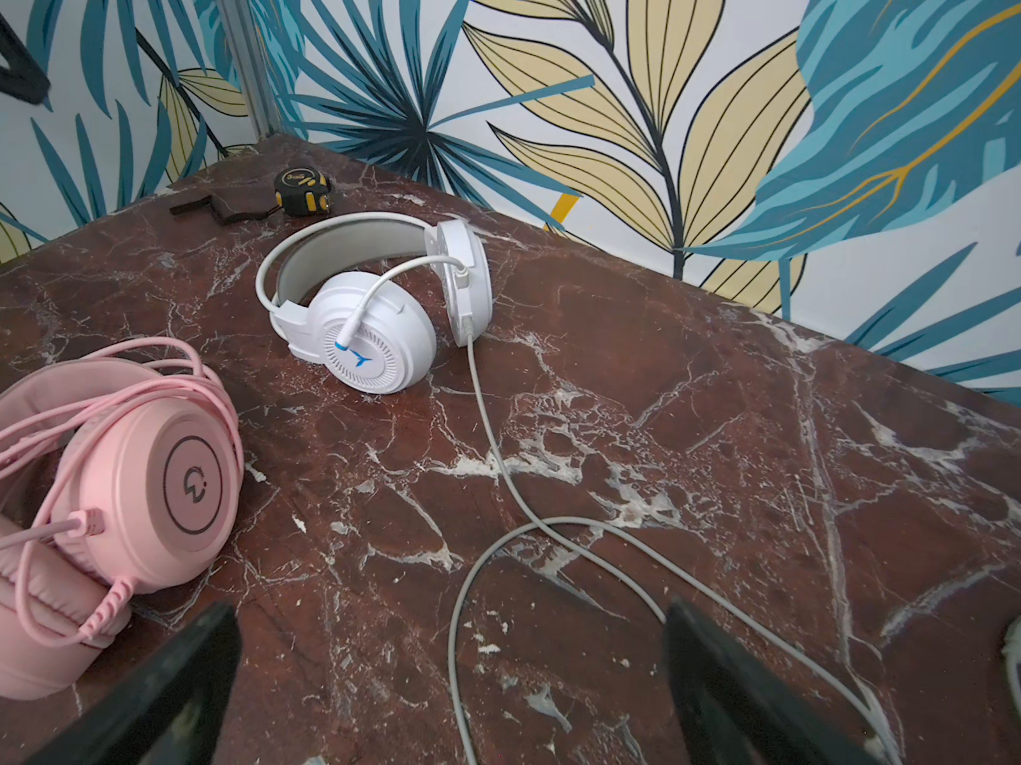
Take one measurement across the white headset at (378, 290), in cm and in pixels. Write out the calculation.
Real size ≈ 17.3 cm
Opposite edges: (292, 353), (468, 225)
Size in the image = √((468 − 292)² + (353 − 225)²) = 218 px
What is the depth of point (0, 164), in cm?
48.7
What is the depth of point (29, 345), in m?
0.394
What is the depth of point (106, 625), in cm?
19.8
